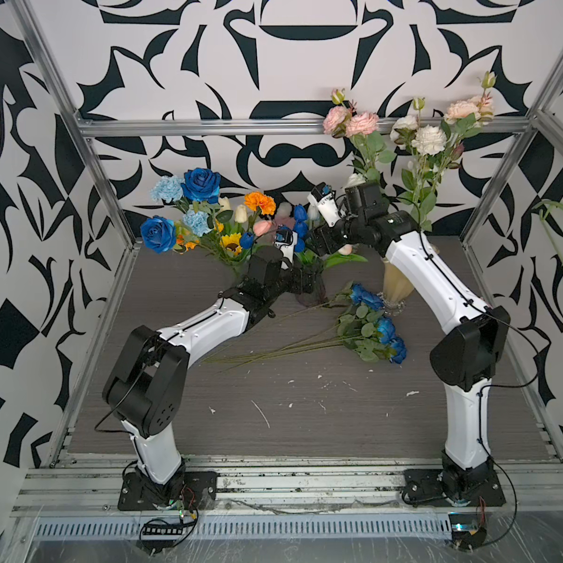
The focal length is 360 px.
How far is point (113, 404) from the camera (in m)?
0.49
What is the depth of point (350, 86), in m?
0.89
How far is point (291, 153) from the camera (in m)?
1.03
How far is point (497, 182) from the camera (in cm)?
108.2
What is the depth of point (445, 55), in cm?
83.5
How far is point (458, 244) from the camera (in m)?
1.26
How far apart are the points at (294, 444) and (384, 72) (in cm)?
91.3
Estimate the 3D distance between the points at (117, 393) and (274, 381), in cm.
48.4
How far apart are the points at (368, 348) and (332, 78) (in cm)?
68.6
